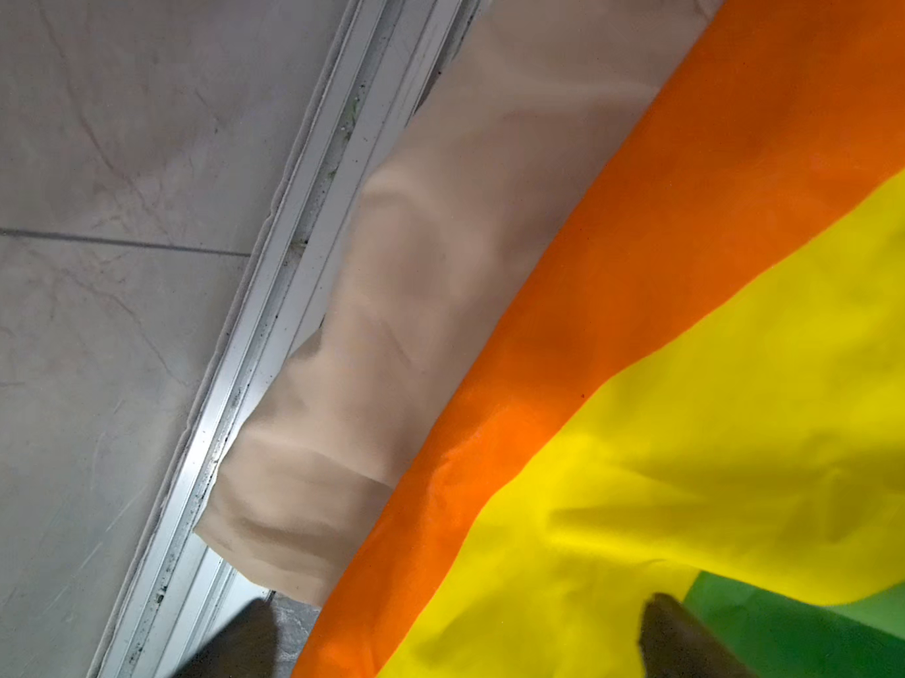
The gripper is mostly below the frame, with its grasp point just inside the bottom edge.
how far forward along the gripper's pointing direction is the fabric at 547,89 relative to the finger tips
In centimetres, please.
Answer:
approx. 9.0 cm
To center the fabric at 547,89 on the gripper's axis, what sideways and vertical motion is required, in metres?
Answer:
right: 0.028 m; up: 0.100 m
